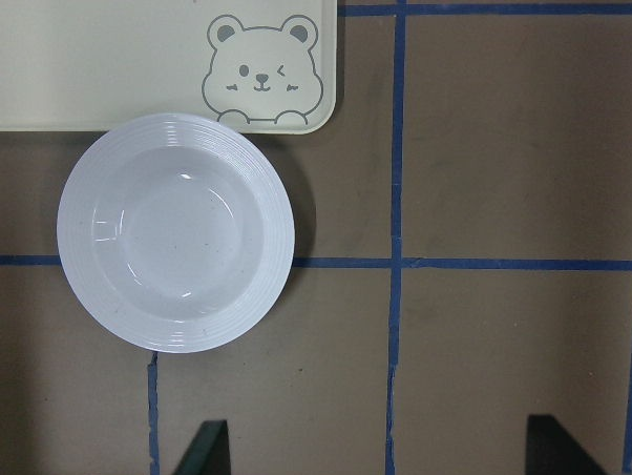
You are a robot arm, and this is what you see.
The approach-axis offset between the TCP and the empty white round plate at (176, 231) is 32.5 centimeters.
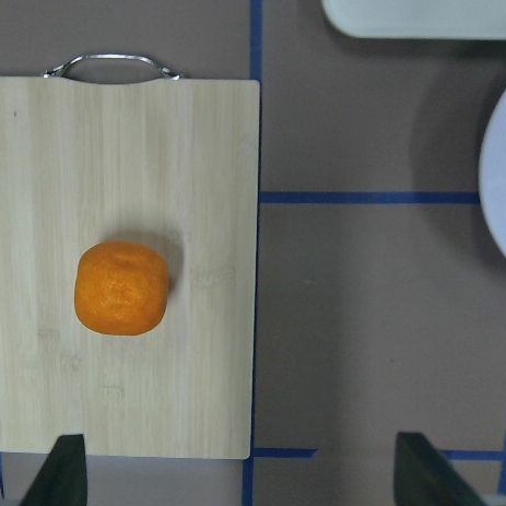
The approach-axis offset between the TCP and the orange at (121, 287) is 19.3 centimeters.
